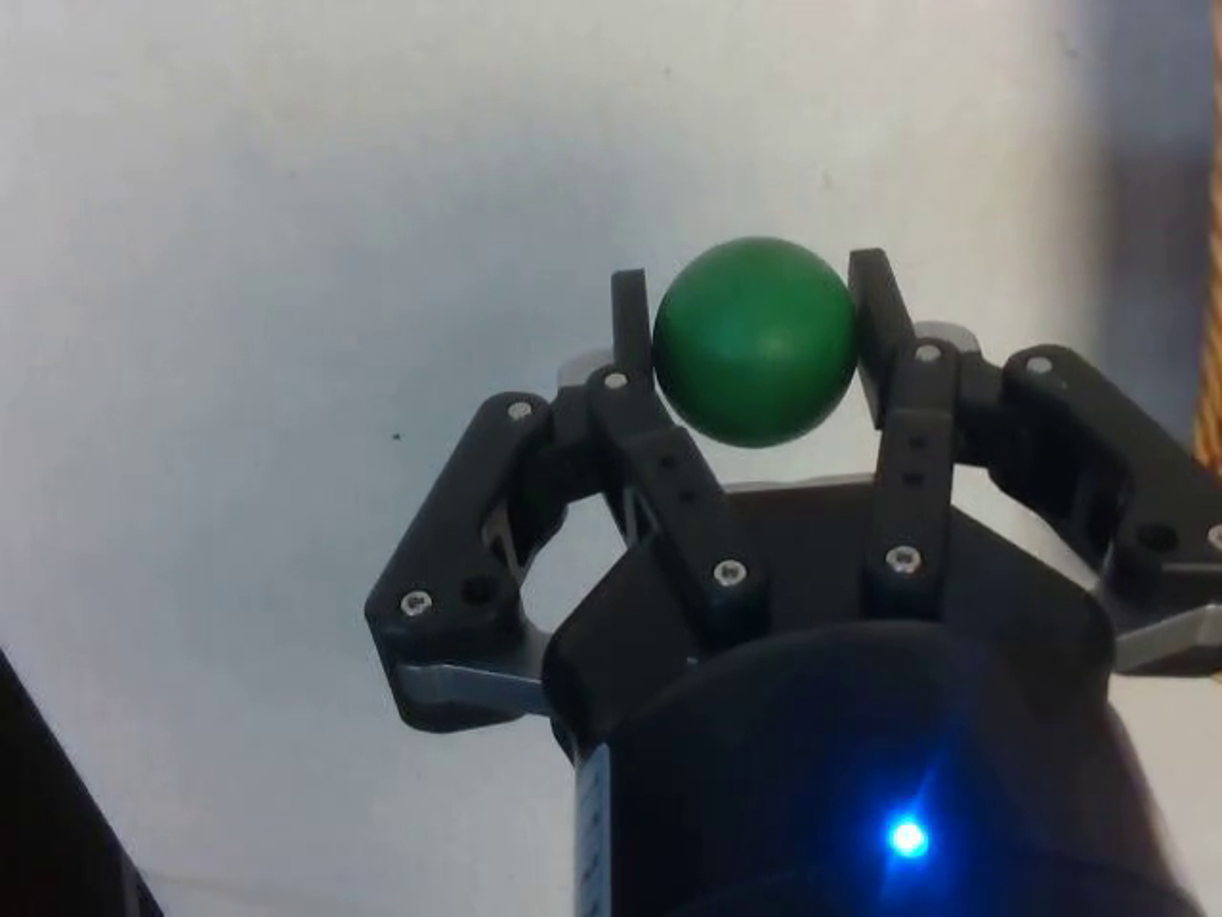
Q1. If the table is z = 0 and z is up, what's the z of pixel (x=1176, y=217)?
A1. Its height is 0 in.

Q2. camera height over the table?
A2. It's 13 in up.

